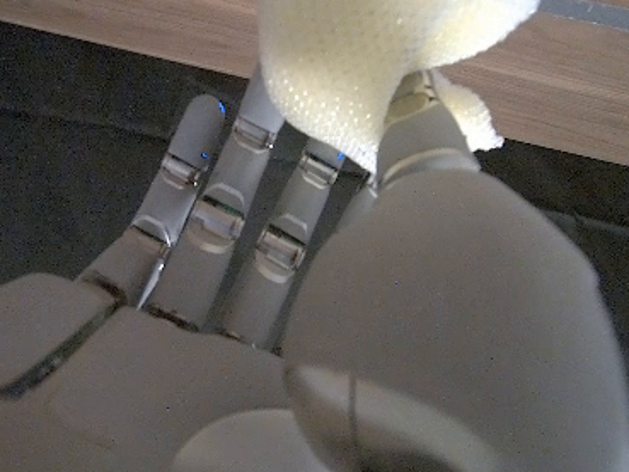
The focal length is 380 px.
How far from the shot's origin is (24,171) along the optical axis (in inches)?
19.46

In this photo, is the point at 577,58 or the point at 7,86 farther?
the point at 7,86

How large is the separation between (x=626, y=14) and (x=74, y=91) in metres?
0.577

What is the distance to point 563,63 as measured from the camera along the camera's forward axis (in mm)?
325

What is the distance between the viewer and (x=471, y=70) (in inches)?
14.31

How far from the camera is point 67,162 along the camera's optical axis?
497mm

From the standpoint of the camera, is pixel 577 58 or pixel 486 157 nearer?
pixel 577 58

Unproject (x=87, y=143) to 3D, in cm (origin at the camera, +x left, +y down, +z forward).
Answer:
(32.3, -12.1, 49.8)

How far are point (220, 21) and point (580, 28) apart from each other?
278mm

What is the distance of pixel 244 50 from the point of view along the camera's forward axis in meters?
0.414

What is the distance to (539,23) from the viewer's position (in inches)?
10.98

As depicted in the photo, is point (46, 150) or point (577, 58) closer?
point (577, 58)

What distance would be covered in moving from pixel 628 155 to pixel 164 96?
1.892 ft

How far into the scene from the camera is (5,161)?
19.38 inches

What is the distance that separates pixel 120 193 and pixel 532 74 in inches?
19.05

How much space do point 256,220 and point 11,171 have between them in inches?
14.45

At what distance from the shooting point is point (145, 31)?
41.1cm

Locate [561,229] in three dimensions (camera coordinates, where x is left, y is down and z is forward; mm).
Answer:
(-307, -7, 536)

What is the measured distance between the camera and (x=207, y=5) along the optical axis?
0.330 metres

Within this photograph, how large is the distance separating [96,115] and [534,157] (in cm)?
58.6

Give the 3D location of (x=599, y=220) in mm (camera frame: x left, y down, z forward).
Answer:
(-351, -17, 538)
